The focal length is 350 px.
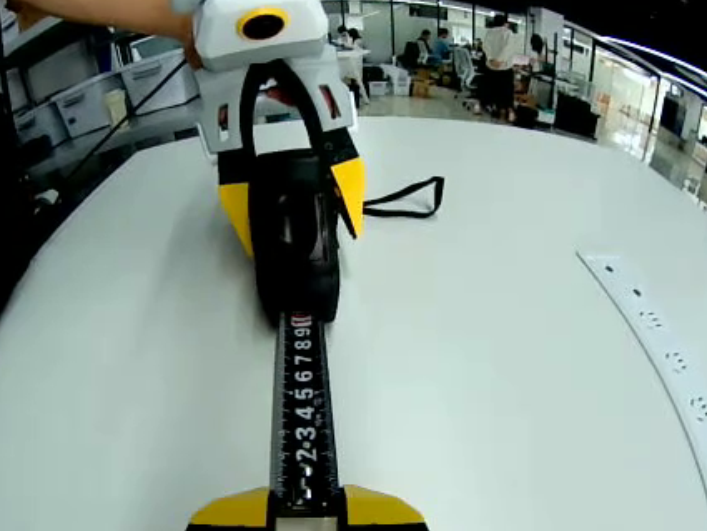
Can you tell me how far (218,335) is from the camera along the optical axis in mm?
192

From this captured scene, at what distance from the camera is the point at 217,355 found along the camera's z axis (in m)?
0.18

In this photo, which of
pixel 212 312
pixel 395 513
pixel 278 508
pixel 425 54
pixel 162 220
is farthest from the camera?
pixel 425 54

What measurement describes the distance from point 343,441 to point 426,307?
10.1 centimetres

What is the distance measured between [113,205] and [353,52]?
400.7 centimetres

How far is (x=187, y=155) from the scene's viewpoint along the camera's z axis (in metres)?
0.49

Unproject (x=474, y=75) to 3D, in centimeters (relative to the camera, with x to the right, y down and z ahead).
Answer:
(162.5, -251.5, 394.1)

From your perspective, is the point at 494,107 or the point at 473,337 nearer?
the point at 473,337

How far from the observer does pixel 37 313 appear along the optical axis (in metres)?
0.21

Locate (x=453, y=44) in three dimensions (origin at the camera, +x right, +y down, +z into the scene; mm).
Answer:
(1725, -3696, 4826)

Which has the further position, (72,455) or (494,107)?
(494,107)

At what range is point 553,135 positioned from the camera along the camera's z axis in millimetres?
646

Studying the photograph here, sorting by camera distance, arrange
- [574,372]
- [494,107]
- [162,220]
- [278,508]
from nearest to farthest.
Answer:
[278,508]
[574,372]
[162,220]
[494,107]

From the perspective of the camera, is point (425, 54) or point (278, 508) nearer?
point (278, 508)

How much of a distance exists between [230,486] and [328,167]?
177 mm

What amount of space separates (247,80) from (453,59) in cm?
546.6

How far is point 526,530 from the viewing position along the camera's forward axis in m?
0.10

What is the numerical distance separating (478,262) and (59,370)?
30.6cm

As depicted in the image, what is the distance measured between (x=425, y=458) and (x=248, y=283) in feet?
0.52

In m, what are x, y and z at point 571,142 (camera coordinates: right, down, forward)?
(0.476, -0.284, 0.628)

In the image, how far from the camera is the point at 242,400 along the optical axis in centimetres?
15.8

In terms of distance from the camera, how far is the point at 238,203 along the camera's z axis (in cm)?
20.0

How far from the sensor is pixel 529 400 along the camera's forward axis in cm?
15.9
